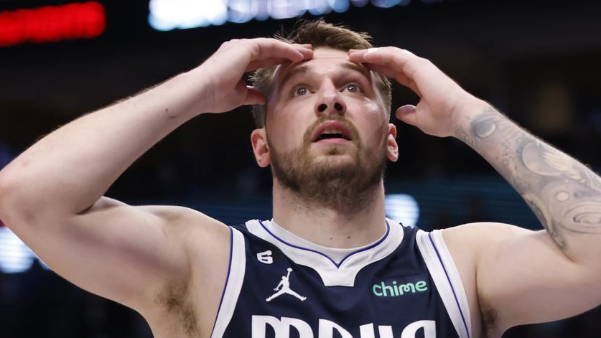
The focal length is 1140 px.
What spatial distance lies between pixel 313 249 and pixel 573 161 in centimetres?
76

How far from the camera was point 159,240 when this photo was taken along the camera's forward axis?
3.02 m

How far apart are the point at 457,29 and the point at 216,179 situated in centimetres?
372

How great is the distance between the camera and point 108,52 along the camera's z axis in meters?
16.6

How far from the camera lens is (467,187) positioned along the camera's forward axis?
1266 cm

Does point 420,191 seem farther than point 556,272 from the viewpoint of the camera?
Yes

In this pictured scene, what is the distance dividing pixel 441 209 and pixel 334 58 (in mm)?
9419

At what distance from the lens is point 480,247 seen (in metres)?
3.27

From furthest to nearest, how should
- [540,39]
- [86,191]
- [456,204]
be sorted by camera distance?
[540,39] > [456,204] > [86,191]

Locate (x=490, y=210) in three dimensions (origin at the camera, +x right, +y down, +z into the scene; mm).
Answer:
(2042, 448, 12260)

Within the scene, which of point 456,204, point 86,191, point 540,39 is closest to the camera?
point 86,191

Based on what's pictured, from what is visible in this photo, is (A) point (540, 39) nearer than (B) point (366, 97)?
No

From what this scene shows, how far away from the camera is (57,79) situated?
17.9m

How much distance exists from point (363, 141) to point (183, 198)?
11.3 meters

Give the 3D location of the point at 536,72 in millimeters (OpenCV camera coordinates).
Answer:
(3390, -1380, 16357)

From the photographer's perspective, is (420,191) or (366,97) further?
(420,191)

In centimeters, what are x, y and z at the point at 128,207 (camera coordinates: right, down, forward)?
(-46, 10, 304)

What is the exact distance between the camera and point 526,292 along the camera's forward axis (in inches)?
121

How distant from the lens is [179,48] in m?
15.8

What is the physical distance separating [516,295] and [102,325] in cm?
1120

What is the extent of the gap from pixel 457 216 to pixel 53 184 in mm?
9782

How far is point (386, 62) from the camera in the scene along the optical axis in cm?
334

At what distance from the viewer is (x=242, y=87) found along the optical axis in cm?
333
